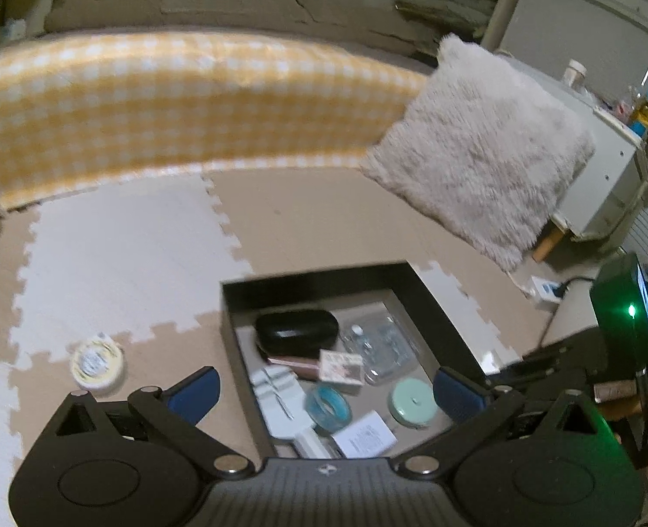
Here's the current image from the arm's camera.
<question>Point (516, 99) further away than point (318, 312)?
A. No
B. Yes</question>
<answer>B</answer>
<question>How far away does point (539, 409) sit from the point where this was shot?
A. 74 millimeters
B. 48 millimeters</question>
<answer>A</answer>
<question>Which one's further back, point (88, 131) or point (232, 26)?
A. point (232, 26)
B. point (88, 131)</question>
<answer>A</answer>
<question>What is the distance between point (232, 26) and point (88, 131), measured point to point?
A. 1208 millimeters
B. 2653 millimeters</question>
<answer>A</answer>
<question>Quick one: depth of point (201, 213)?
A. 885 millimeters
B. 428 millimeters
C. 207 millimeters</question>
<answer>B</answer>
